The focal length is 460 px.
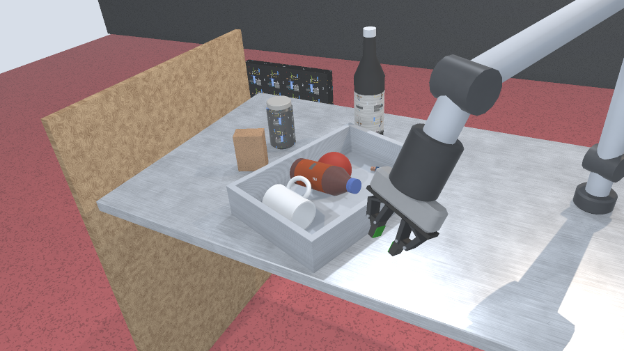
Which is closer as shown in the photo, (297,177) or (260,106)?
(297,177)

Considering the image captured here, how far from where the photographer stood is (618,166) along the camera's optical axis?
866mm

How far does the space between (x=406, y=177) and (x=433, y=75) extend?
128 millimetres

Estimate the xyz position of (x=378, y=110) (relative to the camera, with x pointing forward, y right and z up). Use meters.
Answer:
(1.152, 0.165, 0.162)

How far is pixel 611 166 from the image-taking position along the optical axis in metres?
0.87

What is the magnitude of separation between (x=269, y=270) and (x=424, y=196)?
0.40 metres

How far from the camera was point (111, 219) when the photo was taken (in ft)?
3.92

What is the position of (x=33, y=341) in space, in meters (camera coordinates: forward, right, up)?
(1.817, -1.092, -0.652)

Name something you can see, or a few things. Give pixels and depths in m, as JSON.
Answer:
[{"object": "jar", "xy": [281, 122], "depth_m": 1.184}, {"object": "bottle", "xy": [324, 177], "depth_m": 0.926}, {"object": "mug", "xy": [291, 202], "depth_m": 0.913}]

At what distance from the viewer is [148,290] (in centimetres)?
137.5

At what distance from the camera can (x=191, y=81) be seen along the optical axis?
52.98 inches

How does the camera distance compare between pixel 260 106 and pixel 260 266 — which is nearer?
pixel 260 266

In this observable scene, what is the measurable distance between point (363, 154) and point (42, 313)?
1.60m

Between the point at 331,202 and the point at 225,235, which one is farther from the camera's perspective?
the point at 331,202

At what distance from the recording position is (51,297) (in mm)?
2009

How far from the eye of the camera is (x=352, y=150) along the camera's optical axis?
47.03 inches

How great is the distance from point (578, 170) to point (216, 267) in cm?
117.5

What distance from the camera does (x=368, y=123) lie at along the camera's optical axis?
1.17 meters
